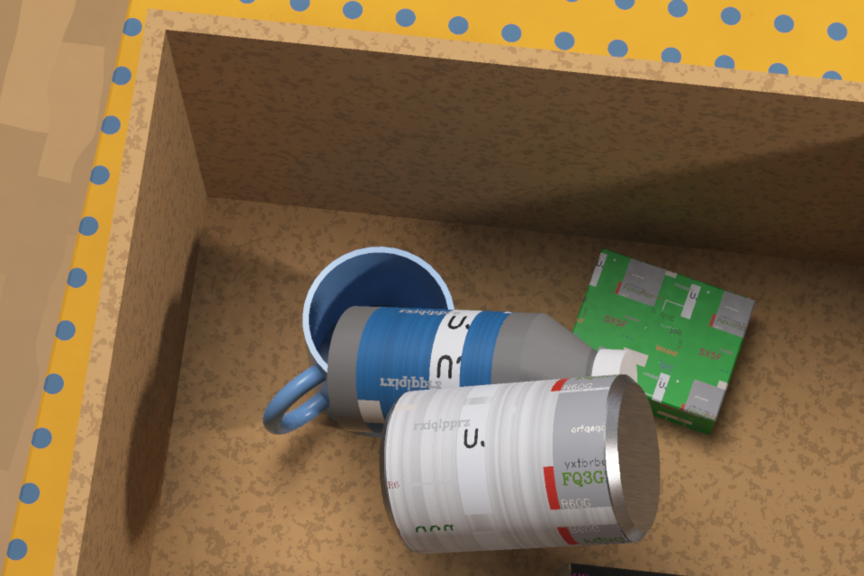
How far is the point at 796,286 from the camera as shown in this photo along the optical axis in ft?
4.005

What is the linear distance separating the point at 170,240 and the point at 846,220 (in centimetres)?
35.4

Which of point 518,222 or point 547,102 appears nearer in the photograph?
point 547,102

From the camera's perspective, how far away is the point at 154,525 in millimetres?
1166

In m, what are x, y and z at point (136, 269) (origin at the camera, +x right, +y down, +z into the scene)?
(-0.137, -0.009, 1.020)

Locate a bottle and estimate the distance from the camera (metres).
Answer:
(448,356), 1.030 metres

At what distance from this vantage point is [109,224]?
4.044 ft

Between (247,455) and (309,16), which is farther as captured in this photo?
(309,16)

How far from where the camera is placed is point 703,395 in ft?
3.839

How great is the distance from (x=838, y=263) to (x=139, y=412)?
0.404 meters

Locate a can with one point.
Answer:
[521, 465]

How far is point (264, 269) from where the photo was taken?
1222 mm

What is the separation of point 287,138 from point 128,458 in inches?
7.61

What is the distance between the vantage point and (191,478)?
1.183m

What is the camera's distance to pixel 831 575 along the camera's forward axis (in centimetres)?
116.9

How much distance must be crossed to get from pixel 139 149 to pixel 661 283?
32.0 centimetres

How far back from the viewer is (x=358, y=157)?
1.154 metres

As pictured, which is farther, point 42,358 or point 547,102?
point 42,358

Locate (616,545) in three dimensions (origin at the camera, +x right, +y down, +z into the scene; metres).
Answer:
(0.098, 0.137, 1.173)
